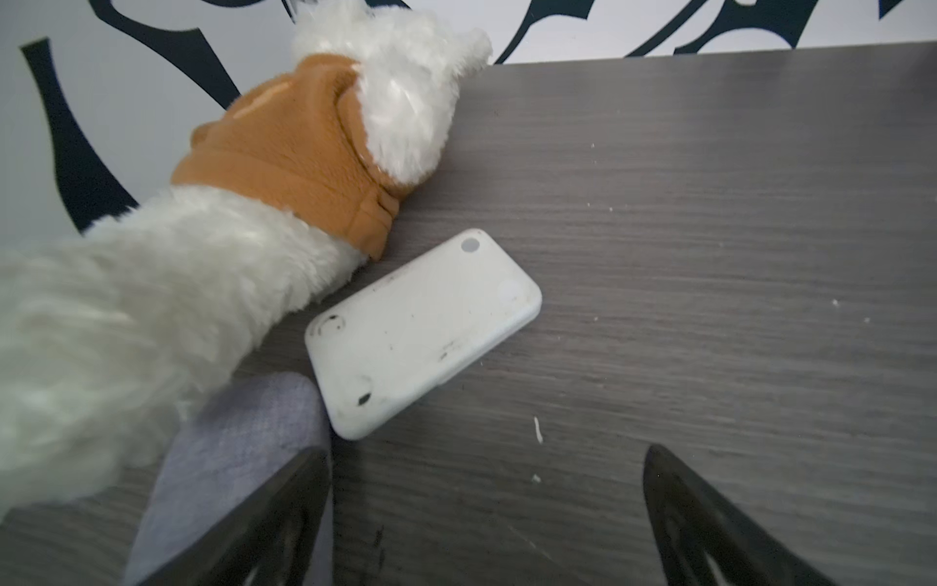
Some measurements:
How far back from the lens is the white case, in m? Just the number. 0.154
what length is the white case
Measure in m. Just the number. 0.107
